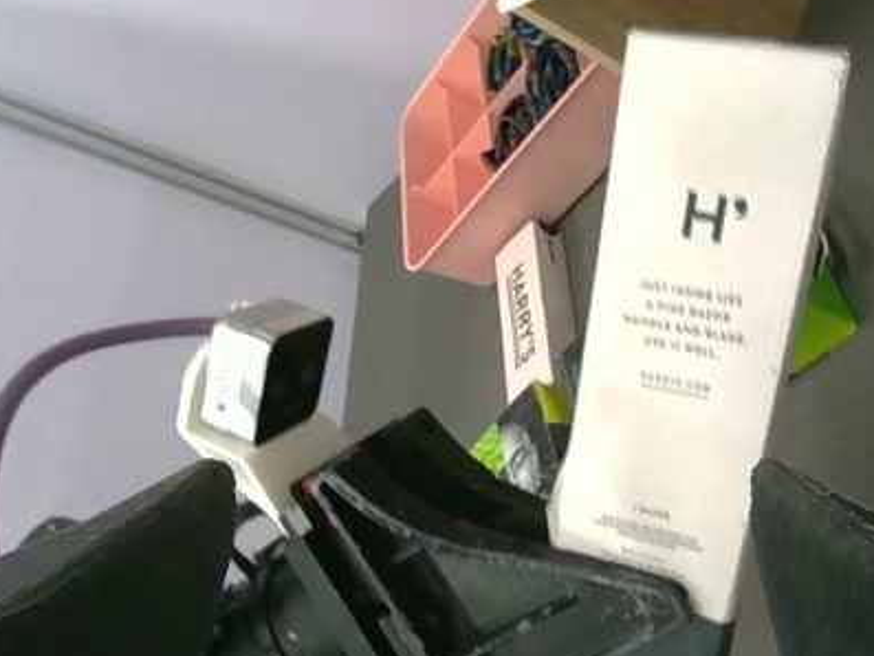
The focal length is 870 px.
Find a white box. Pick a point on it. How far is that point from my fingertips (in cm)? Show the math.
Where the fingertips would meet: at (490, 476), depth ≈ 14.9 cm
White box: at (725, 122), depth ≈ 22.5 cm
Ahead = object depth - fingertip depth = 22.5 - 14.9 = 7.6 cm
Right of the fingertips ≈ 5.9 cm
Down from the fingertips ≈ -8.2 cm
Straight-line distance = √(ahead² + right² + down²) = √(7.6² + 5.9² + (-8.2)²) = 12.6 cm
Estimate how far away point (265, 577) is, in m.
0.316
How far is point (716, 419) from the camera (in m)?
0.245
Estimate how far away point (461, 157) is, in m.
0.814
